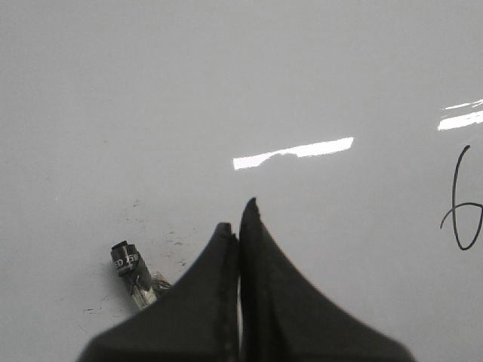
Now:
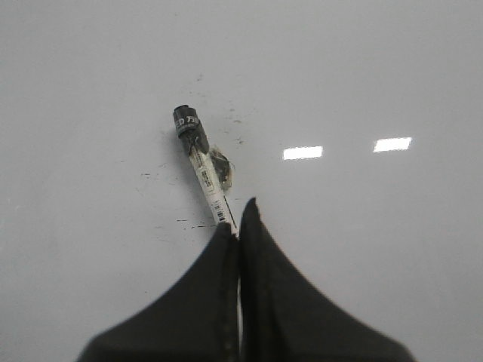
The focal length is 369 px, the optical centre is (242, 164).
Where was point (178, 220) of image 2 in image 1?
hidden
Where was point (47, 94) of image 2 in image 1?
out of view
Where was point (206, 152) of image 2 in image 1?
[149, 289]
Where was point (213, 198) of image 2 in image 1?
hidden
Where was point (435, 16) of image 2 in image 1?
[353, 124]
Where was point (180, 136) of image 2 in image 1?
[120, 276]
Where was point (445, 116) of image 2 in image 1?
[371, 216]
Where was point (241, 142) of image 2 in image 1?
[184, 264]
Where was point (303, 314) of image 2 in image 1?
on the gripper
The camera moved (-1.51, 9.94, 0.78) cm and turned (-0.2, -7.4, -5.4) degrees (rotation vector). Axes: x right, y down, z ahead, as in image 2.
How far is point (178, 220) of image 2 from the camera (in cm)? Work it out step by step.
Same point in image 1: hidden, so can't triangulate
Estimated depth ~ 31.2 cm
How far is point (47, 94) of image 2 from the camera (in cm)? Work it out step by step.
Same point in image 1: out of view, so can't triangulate
Estimated depth ~ 32.0 cm
